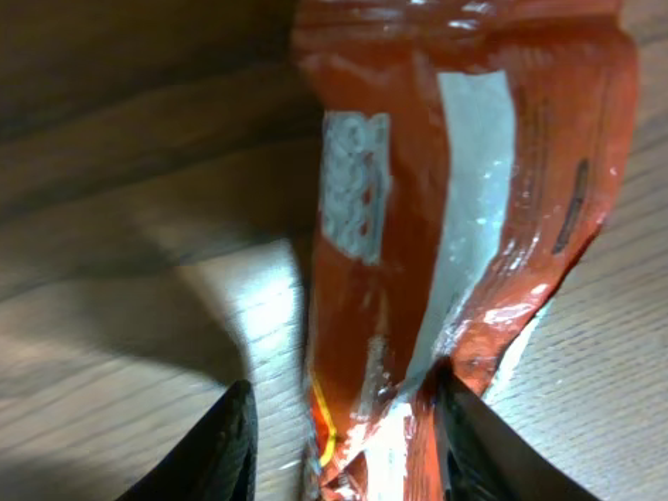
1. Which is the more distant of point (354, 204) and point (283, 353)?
point (283, 353)
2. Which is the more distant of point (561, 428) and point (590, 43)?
point (561, 428)
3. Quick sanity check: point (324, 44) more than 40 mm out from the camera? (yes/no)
yes
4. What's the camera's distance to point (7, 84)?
64 mm
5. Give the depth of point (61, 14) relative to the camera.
60 mm
